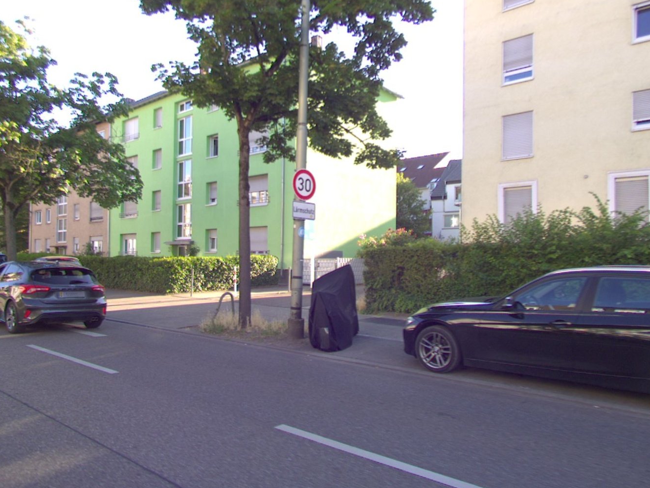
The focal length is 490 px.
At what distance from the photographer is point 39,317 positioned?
870cm

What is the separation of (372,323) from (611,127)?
36.0 ft

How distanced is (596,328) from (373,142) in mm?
7193

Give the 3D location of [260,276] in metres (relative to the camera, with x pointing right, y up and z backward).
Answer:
(-3.03, -1.46, -22.53)

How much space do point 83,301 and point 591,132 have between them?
15.8 metres

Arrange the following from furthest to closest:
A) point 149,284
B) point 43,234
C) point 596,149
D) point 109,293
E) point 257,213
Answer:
1. point 43,234
2. point 257,213
3. point 149,284
4. point 596,149
5. point 109,293

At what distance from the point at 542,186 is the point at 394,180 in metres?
14.9

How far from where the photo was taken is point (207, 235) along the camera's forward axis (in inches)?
1134

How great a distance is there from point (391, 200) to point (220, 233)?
11067 mm

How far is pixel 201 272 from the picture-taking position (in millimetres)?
19984

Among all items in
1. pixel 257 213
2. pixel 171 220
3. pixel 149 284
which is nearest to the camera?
pixel 149 284

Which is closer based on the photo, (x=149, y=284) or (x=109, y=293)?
(x=109, y=293)

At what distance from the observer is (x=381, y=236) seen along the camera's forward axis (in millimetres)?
30426

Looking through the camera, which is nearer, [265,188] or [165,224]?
[265,188]

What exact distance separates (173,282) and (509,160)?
13.4 meters

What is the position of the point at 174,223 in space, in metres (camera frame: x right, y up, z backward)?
(-9.71, 1.29, -31.07)

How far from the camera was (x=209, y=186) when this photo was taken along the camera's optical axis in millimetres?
29001

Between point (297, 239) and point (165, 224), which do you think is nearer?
point (297, 239)

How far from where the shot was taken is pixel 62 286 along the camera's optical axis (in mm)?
8770

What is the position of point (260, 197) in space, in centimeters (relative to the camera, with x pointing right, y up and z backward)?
(-349, 244, -2610)

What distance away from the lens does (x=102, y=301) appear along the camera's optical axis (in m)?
9.37

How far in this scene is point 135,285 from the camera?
20197 millimetres

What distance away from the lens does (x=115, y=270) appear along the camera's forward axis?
2169 cm
